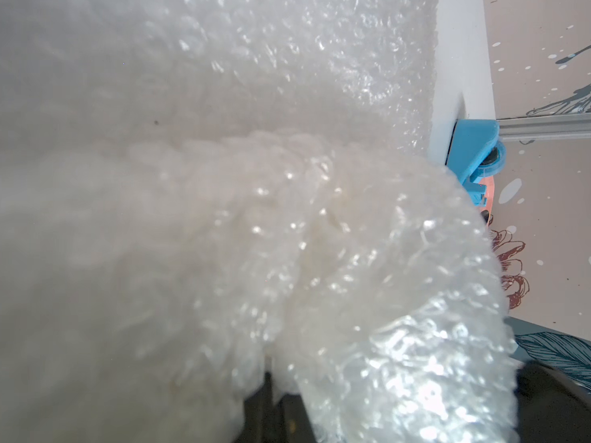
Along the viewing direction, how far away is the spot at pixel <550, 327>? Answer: Approx. 64.6 centimeters.
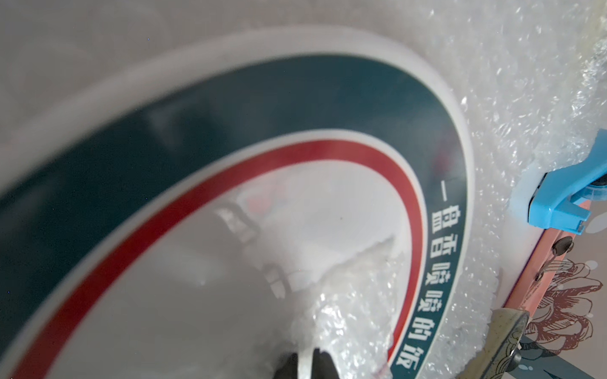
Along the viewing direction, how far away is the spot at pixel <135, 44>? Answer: Approx. 4.6 centimeters.
